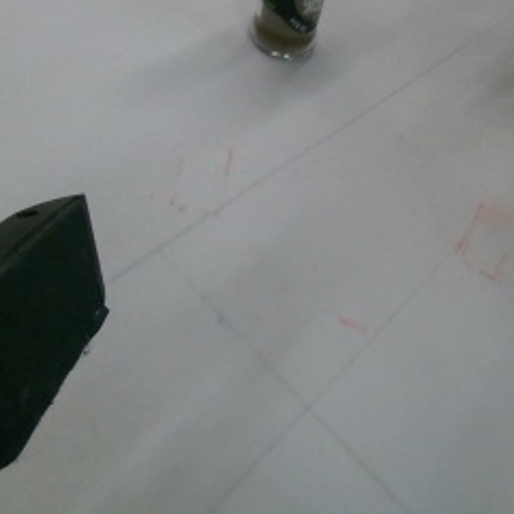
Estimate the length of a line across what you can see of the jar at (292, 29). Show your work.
True size ~ 3.6 cm
Opposite edges: (253, 29), (315, 29)
Apparent size = 315 - 253 = 62 px
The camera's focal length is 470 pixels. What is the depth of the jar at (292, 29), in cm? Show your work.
Depth = focal length * true size / apparent size = 470 * 3.6 / 62 = 27.3 cm
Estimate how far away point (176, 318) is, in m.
0.189
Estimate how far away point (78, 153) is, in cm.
21.7
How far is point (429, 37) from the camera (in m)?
0.330
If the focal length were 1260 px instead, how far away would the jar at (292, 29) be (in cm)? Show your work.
Depth = focal length * true size / apparent size = 1260 * 3.6 / 62 = 73.2 cm
